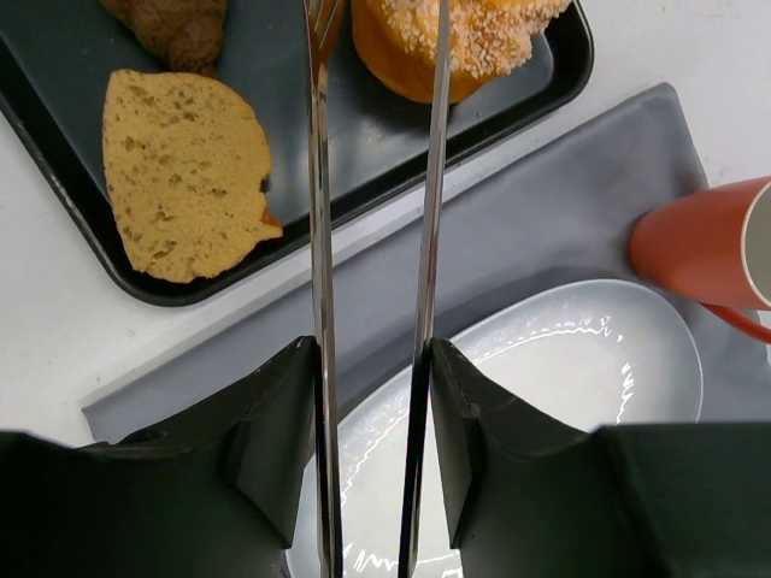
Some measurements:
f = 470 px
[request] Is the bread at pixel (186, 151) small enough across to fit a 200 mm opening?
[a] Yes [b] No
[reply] a
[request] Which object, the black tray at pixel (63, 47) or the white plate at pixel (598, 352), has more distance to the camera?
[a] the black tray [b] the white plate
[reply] b
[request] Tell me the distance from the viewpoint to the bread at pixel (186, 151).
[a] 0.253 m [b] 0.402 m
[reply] a
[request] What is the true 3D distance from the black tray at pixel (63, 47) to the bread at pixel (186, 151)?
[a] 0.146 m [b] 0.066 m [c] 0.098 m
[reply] c
